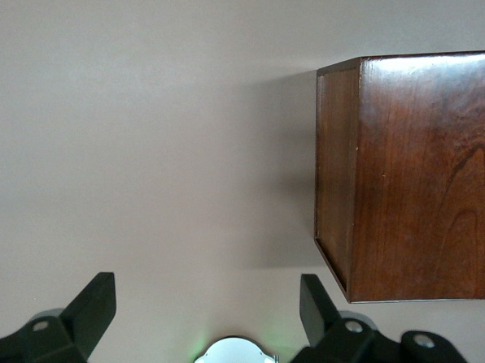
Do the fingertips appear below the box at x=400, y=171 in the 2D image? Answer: Yes.
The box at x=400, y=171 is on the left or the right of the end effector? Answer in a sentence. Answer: Relative to the end effector, the box at x=400, y=171 falls on the right.
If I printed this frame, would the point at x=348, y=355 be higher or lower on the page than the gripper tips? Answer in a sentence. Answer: In the frame, the point at x=348, y=355 appears lower than the gripper tips.
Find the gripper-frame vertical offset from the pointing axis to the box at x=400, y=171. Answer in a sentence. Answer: For the arm to point straight at the box at x=400, y=171, its up/down shift in the gripper frame is 0.040 meters up.
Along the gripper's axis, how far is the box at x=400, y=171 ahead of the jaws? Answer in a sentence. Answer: Along the tool axis, the box at x=400, y=171 sits beyond the tool tip by 0.257 meters.
